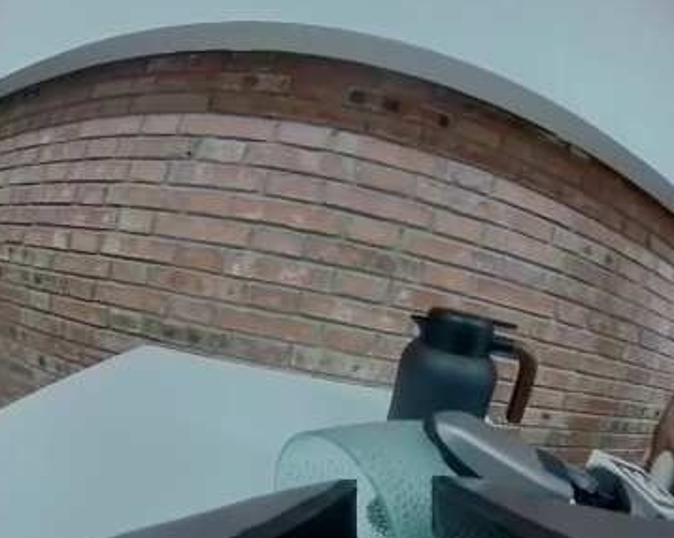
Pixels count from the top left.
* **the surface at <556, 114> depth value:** 48 cm
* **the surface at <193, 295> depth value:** 62 cm
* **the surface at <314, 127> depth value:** 62 cm
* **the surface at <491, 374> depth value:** 30 cm
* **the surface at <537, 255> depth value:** 58 cm
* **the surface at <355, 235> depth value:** 61 cm
